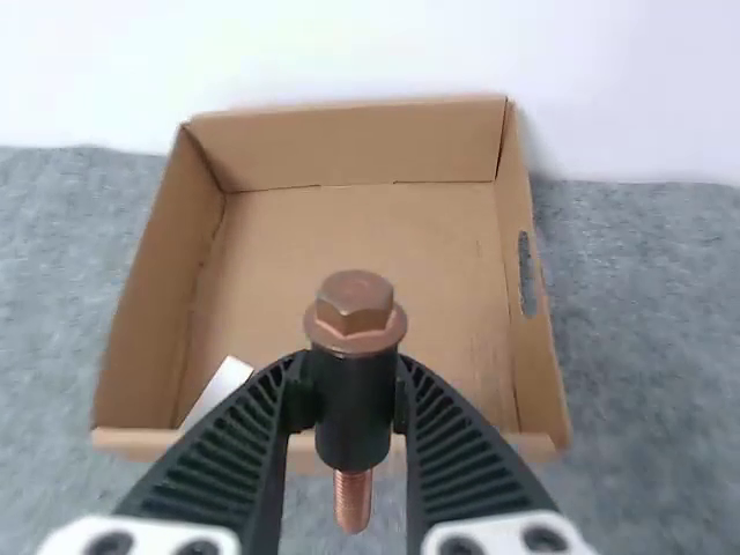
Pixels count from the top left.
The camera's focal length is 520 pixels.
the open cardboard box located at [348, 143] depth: 330 mm
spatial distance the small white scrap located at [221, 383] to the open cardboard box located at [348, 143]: 164 mm
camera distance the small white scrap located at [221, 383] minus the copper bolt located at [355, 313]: 187 mm
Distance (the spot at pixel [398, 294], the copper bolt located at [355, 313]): 207 mm
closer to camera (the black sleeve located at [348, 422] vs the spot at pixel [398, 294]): The black sleeve located at [348, 422]
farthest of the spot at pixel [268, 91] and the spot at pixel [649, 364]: The spot at pixel [268, 91]
